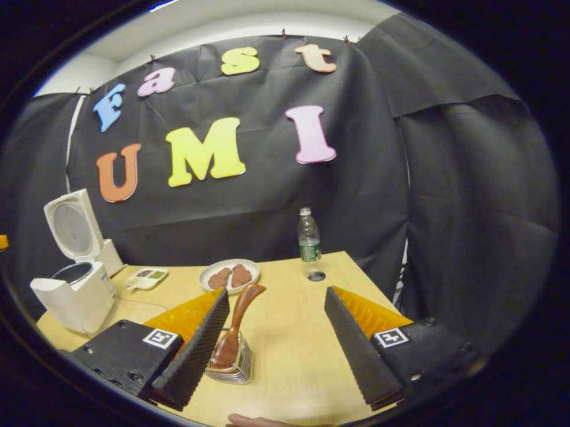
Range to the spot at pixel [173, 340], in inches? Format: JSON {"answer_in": 2.2}
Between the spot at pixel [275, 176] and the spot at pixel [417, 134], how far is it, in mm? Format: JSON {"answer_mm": 688}
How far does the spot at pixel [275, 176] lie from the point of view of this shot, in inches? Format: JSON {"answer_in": 30.7}
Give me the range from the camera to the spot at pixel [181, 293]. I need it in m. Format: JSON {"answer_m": 0.474}
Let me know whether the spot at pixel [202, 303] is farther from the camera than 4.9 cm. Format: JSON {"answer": true}
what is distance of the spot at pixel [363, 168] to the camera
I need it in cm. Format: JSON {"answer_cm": 79.1}
